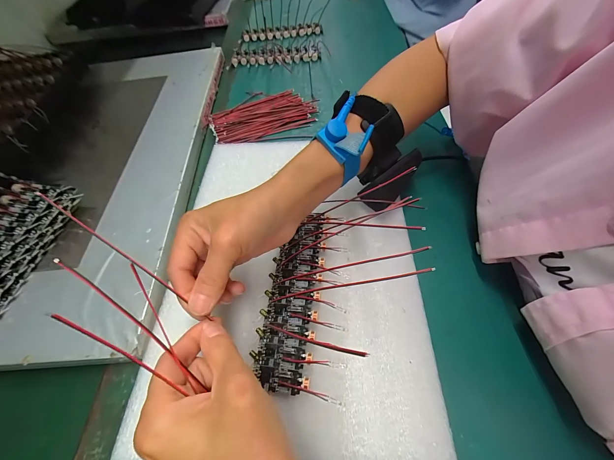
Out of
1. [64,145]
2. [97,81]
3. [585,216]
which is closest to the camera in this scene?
[585,216]

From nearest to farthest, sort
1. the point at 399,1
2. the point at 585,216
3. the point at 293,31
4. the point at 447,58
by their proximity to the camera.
1. the point at 585,216
2. the point at 447,58
3. the point at 293,31
4. the point at 399,1

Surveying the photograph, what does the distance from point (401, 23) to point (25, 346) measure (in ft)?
3.723

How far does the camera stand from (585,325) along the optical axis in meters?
0.159

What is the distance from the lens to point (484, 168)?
22.8cm

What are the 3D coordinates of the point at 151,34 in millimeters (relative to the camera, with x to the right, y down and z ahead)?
(-359, -453, 636)

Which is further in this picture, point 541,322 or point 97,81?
point 97,81

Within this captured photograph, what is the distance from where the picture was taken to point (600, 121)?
167 mm

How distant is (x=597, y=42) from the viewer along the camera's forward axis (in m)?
0.166

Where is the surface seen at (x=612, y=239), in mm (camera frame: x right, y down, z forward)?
(181, 5, 163)

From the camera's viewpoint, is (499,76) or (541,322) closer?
(541,322)

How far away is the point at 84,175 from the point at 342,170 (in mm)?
327

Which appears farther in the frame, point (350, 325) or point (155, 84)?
point (155, 84)

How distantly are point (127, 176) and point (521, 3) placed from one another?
15.41 inches

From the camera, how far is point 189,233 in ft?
0.617

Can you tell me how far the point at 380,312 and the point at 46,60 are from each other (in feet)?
2.055

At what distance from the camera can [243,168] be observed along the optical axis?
0.328 meters

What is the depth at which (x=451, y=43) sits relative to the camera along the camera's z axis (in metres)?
0.225

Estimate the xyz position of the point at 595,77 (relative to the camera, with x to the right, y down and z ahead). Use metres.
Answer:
(0.169, -0.089, 0.161)

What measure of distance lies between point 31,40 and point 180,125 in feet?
1.977

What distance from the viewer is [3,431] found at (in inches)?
8.61

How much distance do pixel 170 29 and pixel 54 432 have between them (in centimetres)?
74.2

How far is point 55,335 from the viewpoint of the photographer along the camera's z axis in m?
0.220
